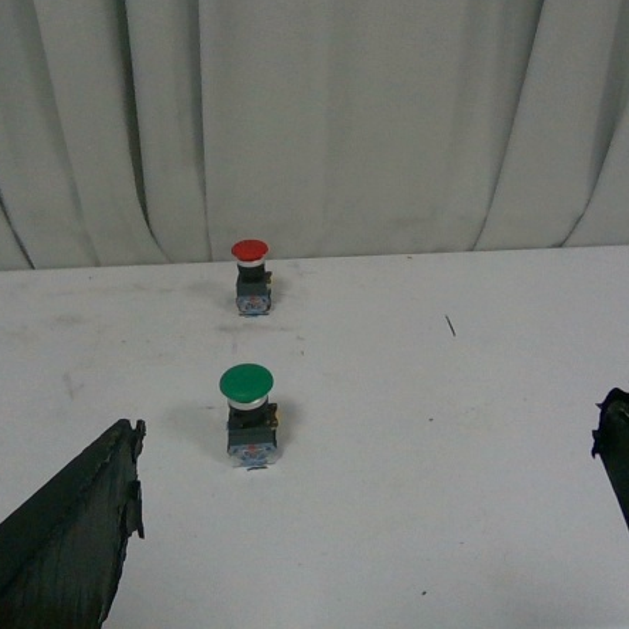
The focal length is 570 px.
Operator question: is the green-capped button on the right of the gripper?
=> No
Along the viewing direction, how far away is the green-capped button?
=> 401 mm
